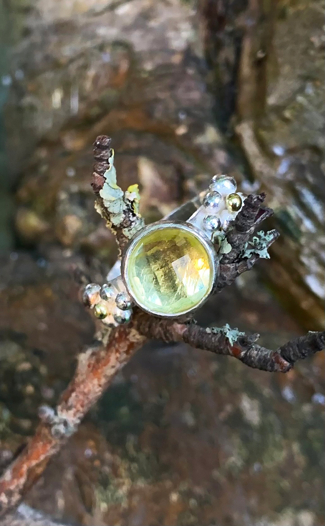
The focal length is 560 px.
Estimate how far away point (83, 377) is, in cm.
8.0
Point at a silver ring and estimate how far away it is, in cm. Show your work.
Location: (170, 260)
Edges: (104, 323), (242, 194)
Size in the image = √((242 − 104)² + (323 − 194)²) = 189 px
Real size ≈ 2.0 cm
Distance from the camera = focal length × real size / size in the image = 560 × 2.0 / 189 = 5.9 cm
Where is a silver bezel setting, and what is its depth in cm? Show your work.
Location: (183, 228)
Edges: (122, 278), (213, 246)
Size in the image = √((213 − 122)² + (278 − 246)²) = 96 px
Real size ≈ 1.0 cm
Distance from the camera = focal length × real size / size in the image = 560 × 1.0 / 96 = 5.8 cm
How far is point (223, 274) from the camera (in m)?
0.061
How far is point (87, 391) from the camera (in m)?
0.081
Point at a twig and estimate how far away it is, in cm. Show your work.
Location: (114, 195)
Edges: (97, 137), (127, 243)
Size in the image = √((127 − 97)² + (243 − 137)²) = 110 px
Real size ≈ 1.2 cm
Distance from the camera = focal length × real size / size in the image = 560 × 1.2 / 110 = 6.1 cm
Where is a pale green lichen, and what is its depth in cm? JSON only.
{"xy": [119, 203], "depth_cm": 6.2}
